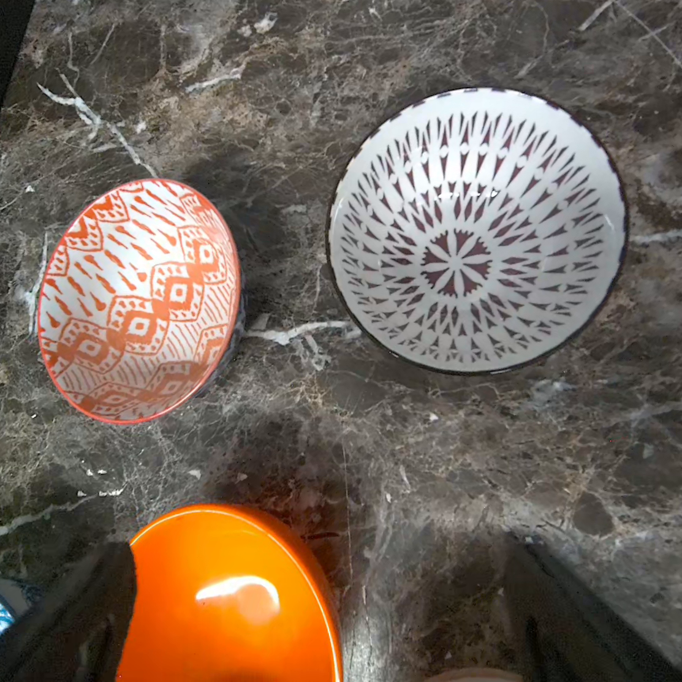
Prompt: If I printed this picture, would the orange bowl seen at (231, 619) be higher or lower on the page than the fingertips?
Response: lower

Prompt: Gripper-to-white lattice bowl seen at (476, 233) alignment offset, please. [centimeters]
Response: right: 8.1 centimetres, up: 3.2 centimetres

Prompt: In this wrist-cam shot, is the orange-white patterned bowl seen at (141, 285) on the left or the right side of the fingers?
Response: left

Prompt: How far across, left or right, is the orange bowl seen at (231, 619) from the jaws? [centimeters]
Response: left: 4.3 centimetres

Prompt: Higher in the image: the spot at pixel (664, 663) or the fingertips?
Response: the fingertips

